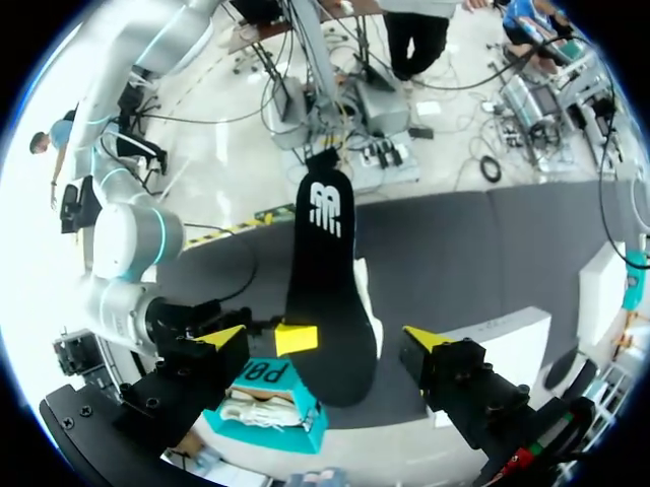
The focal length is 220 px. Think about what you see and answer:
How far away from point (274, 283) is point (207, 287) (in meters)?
0.255

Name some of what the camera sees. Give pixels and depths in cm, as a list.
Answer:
- insole (325, 274): 19.7 cm
- teal box (266, 410): 51.1 cm

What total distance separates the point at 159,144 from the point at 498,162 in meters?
3.180

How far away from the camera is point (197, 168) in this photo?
4.980 feet

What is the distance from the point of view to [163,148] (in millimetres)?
1617

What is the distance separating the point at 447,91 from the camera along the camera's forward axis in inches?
43.71

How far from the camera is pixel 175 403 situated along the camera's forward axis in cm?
4.7

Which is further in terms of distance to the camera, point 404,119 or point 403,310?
point 404,119

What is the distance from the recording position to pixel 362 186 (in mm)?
1153

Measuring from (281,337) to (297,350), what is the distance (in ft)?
0.074

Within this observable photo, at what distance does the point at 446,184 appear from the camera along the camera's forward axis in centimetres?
117.0

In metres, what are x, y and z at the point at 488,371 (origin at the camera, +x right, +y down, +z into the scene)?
(0.056, 0.042, 0.049)

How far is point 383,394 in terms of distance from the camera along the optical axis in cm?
52.1

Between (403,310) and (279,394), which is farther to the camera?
(279,394)

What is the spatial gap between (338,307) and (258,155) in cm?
149.9

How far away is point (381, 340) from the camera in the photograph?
0.510 m

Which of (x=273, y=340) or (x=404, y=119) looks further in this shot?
(x=404, y=119)

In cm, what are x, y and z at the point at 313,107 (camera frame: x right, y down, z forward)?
(-7.3, -76.6, 96.7)
